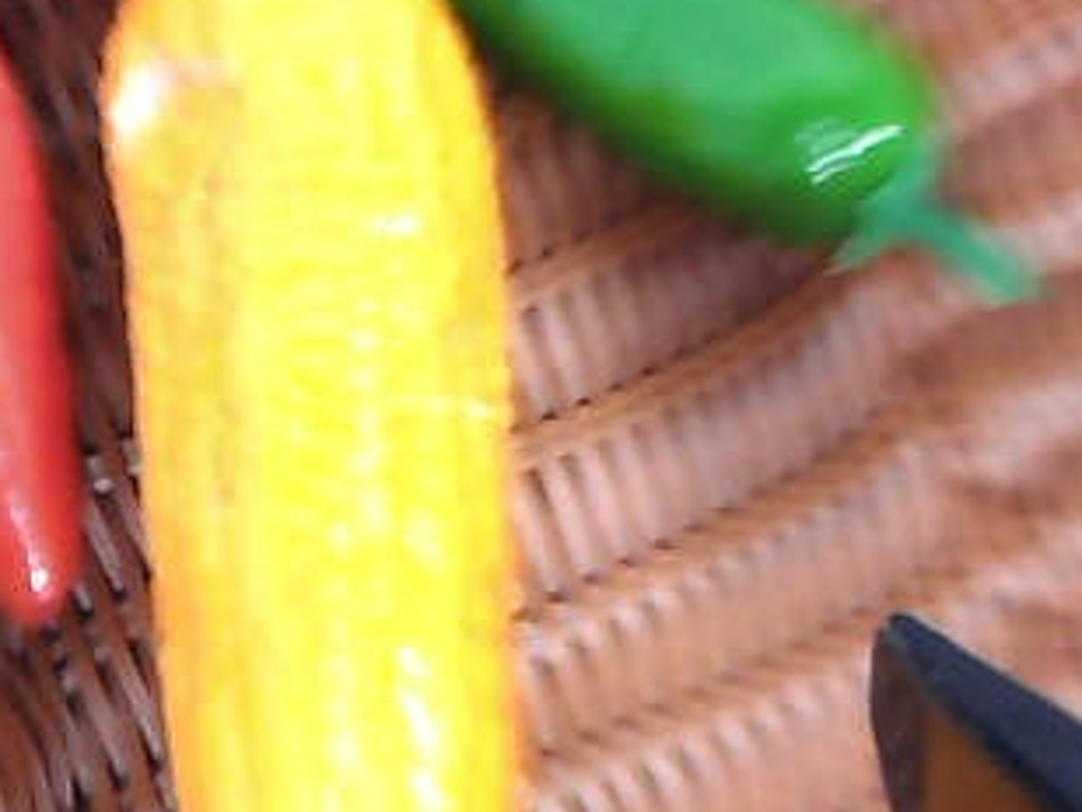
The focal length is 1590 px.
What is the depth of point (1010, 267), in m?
0.207
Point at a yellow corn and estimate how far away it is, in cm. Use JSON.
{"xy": [299, 124], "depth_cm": 18.1}
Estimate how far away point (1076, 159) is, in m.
0.196
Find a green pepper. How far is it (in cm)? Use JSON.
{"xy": [719, 64], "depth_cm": 20.0}
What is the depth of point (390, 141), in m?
0.181
